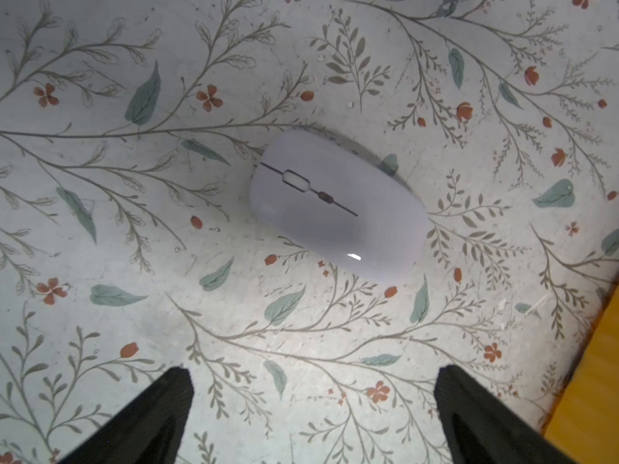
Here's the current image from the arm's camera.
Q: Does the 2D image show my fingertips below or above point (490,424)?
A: above
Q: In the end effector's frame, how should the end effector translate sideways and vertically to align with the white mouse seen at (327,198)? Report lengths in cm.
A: right by 0.9 cm, up by 3.9 cm
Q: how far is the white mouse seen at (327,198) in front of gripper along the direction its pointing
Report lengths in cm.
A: 7.0 cm
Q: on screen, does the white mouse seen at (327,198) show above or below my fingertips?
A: above
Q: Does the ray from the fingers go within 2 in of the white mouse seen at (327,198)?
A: yes
